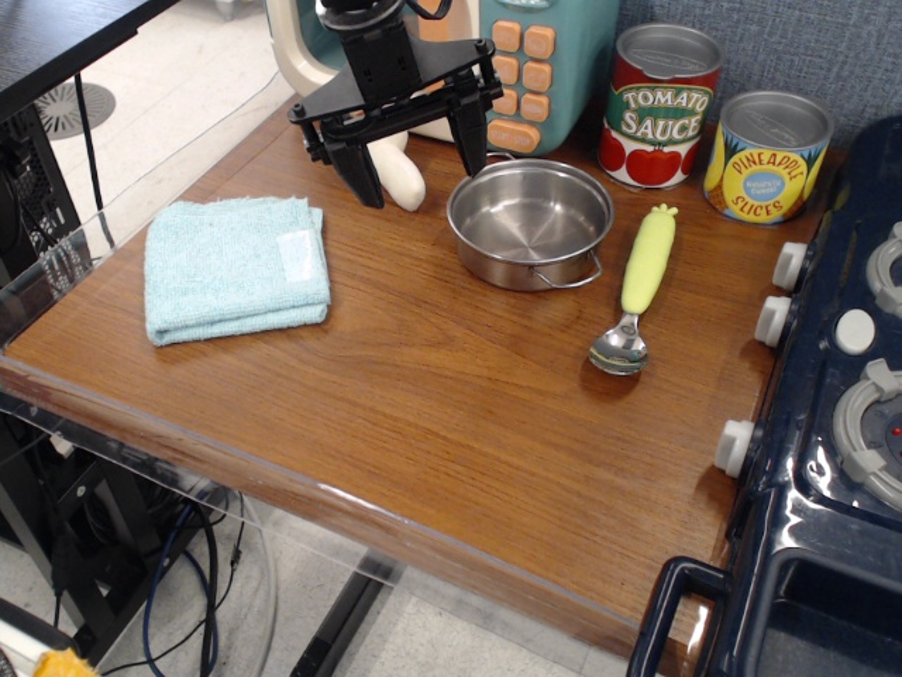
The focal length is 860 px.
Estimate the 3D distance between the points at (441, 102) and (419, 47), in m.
0.03
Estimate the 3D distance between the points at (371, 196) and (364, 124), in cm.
3.9
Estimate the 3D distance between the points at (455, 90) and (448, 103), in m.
0.007
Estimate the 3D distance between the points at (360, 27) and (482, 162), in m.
0.11
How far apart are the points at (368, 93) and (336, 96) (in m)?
0.02
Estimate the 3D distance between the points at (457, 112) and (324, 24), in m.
0.08
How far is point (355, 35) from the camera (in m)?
0.37
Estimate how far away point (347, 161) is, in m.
0.42
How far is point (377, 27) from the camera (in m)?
0.36
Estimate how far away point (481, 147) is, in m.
0.43
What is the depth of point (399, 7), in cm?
36.2
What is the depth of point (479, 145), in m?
0.43
